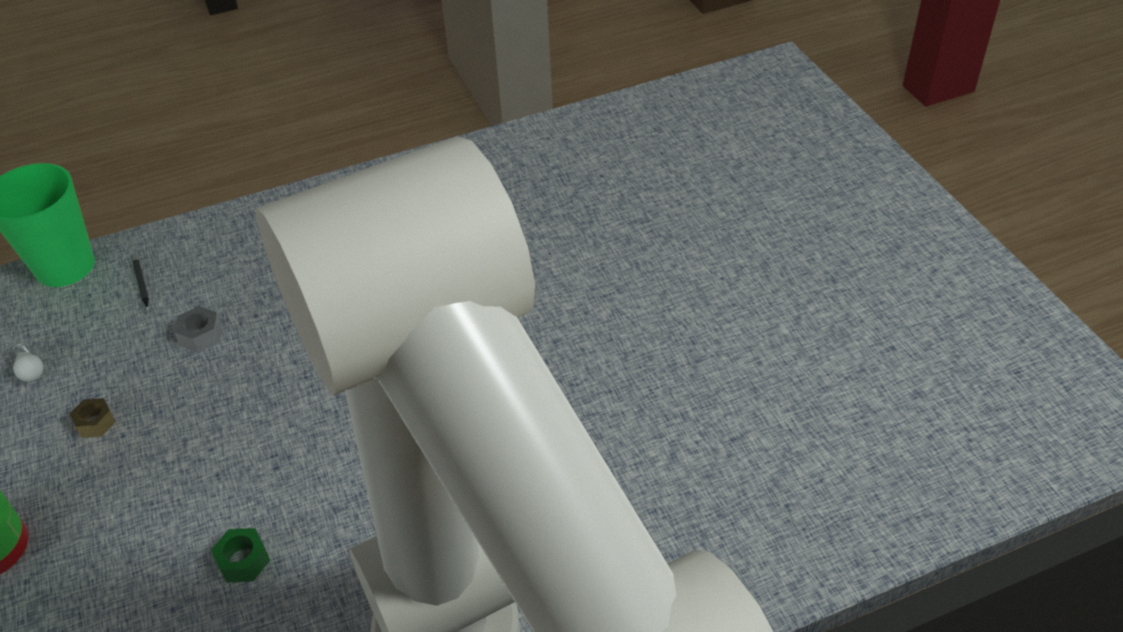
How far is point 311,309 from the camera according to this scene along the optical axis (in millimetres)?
430

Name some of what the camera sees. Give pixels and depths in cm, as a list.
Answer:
- bulb (26, 363): 105.0 cm
- nut (201, 335): 107.4 cm

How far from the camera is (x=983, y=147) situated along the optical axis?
2.717 meters

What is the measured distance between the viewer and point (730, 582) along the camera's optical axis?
47.7 cm

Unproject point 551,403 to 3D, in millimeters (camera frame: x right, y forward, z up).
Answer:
(-4, 469, -37)

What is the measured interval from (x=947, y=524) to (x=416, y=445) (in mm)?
546

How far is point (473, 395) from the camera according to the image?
453 mm

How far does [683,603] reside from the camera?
0.472m

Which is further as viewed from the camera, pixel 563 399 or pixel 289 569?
pixel 289 569

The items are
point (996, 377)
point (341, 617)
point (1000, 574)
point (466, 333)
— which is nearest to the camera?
point (466, 333)

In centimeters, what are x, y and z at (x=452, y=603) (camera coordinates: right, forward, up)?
(-7.4, 75.3, -19.5)

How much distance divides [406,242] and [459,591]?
1.224 ft

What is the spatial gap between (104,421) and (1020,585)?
0.778 metres

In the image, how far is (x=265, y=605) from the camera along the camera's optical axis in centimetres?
89.2

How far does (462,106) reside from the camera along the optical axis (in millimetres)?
2918

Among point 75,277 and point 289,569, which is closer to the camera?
point 289,569

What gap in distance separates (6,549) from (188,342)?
25.3 cm

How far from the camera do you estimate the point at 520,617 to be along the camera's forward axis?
2.874 ft
